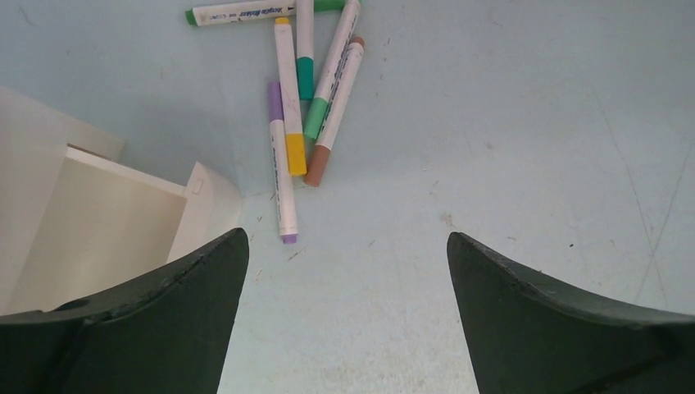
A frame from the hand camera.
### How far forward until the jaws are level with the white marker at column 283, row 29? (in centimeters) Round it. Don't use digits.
Nineteen centimetres

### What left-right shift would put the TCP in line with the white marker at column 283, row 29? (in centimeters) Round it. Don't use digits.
Left five centimetres

